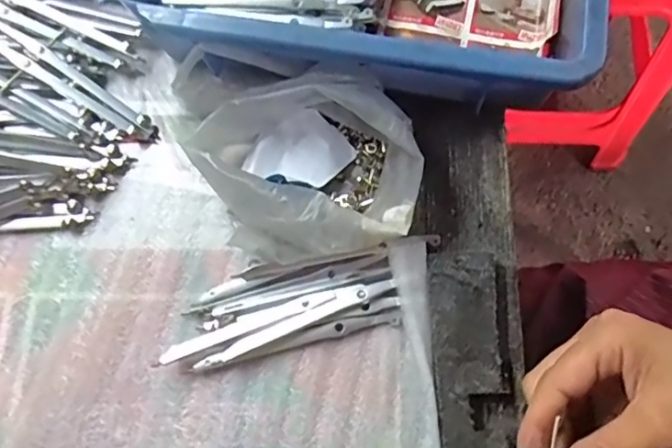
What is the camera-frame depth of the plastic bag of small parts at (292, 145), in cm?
34.5
